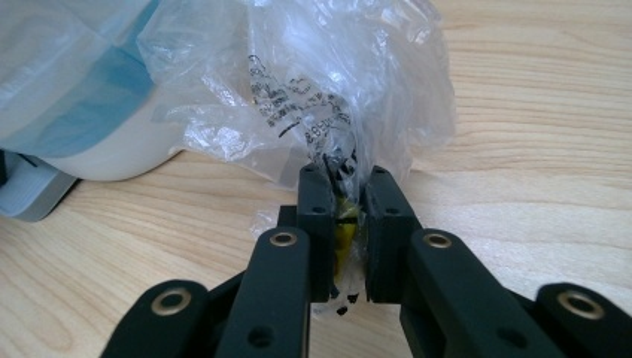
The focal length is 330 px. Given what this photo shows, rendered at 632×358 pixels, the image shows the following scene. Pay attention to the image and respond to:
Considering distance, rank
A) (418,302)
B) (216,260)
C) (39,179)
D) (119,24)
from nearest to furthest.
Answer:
(418,302) → (119,24) → (216,260) → (39,179)

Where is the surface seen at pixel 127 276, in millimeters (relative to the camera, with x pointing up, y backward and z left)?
(-43, -142, 83)

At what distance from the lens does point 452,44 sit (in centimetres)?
18.4

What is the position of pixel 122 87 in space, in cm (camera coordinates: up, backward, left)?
(3.6, -12.7, 7.6)

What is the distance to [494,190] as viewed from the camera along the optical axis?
0.13 m

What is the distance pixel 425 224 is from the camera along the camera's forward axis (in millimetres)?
130

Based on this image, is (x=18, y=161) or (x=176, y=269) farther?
(x=18, y=161)

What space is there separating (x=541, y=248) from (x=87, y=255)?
0.19 metres

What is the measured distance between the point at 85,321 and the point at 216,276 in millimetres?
58

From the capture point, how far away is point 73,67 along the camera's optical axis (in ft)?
0.36

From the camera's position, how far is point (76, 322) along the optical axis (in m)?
0.14

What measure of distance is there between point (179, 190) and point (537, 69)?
0.19m

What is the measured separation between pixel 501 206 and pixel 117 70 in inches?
6.21

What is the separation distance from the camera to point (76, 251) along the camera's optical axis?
0.15m

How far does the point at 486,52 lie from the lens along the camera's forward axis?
17.5 centimetres

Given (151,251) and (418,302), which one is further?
(151,251)

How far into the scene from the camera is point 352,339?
113 mm

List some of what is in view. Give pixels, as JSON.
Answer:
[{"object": "crumpled clear plastic wrapper", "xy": [312, 96]}]
